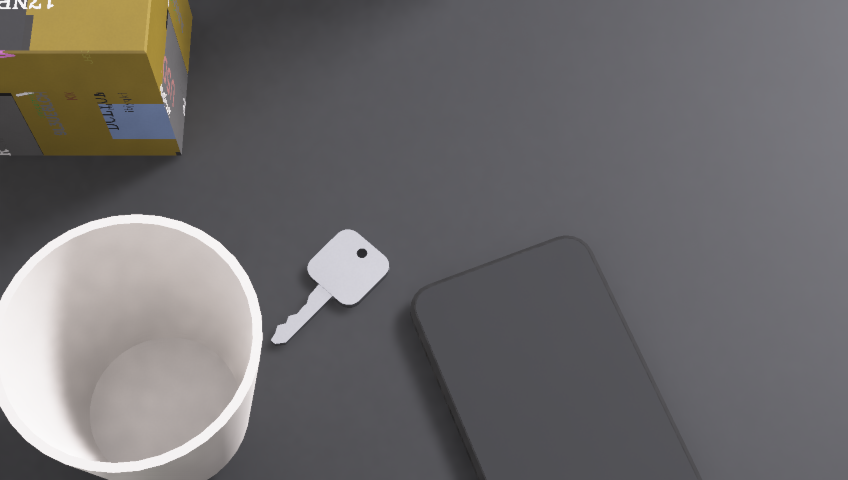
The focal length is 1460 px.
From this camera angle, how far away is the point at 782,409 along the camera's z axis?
1.717 ft

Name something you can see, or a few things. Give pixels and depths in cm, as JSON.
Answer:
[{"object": "key", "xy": [337, 279], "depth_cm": 54.1}]

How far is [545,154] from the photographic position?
0.565m

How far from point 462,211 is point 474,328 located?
0.168 ft

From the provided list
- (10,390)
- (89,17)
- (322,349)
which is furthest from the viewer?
(322,349)

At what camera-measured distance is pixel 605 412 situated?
51.5 centimetres

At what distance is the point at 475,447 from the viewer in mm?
510

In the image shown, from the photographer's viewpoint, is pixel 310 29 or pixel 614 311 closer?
pixel 614 311

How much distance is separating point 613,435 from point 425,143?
137 mm

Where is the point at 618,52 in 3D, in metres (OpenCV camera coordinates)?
(0.078, -0.075, 0.583)

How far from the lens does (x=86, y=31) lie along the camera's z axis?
49.8 cm

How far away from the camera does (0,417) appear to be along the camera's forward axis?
524mm

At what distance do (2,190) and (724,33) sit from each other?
0.291 metres

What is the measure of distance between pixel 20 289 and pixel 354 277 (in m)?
0.129

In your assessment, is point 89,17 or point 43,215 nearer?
point 89,17

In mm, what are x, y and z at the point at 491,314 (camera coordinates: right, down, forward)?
(25, 27, 530)

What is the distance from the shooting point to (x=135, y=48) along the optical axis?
1.624ft

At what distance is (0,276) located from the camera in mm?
546
